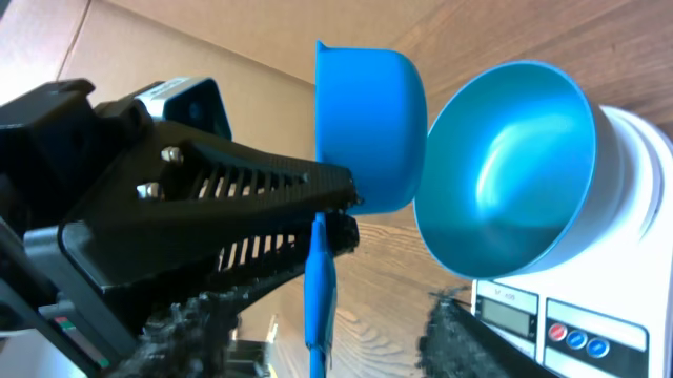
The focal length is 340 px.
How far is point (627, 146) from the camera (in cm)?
22.9
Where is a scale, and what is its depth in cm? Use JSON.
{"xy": [580, 313], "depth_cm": 24.9}
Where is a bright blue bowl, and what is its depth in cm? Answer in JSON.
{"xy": [512, 156], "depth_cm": 31.5}
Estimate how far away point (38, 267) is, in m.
0.085
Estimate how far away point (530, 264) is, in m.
0.205
